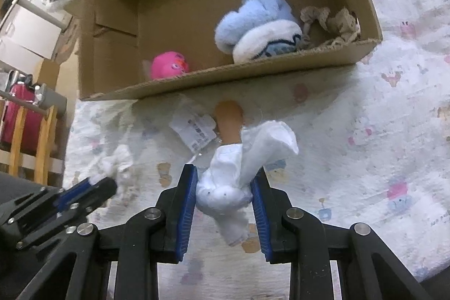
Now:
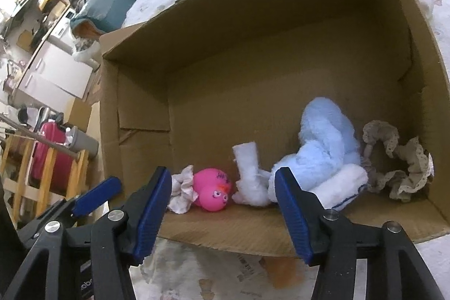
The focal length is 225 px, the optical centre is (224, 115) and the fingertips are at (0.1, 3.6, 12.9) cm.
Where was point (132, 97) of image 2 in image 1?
[108, 2]
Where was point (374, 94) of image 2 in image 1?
out of view
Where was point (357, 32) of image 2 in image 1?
out of view
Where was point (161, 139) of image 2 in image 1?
[129, 40]
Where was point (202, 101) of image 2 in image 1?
[166, 6]
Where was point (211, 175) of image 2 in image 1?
[170, 56]
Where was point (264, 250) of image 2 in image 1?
[216, 71]
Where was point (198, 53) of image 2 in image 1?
out of view
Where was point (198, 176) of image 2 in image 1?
[159, 58]
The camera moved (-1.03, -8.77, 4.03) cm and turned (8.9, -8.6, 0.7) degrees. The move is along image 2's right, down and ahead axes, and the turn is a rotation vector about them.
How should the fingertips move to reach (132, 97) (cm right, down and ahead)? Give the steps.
Same point in image 1: (108, 2)
Lens distortion: too large to triangulate
Depth by eye ≈ 24.9 cm
Right of the camera ≈ -10.9 cm
Down from the camera ≈ -2.1 cm
From the fingertips = (right, down, depth) − fingertips = (-10.9, -2.1, 24.9) − (0.1, 3.6, 12.9) = (-11.0, -5.7, 12.0) cm
Between the fingers? no
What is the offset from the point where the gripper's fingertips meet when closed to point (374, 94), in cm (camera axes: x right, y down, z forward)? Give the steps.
Same point in image 1: out of view, so can't triangulate
Depth by eye ≈ 16.6 cm
Right of the camera ≈ 13.2 cm
Down from the camera ≈ -1.9 cm
From the fingertips = (right, down, depth) − fingertips = (13.2, -1.9, 16.6) − (0.1, 3.6, 12.9) = (13.1, -5.5, 3.7) cm
Between the fingers? no
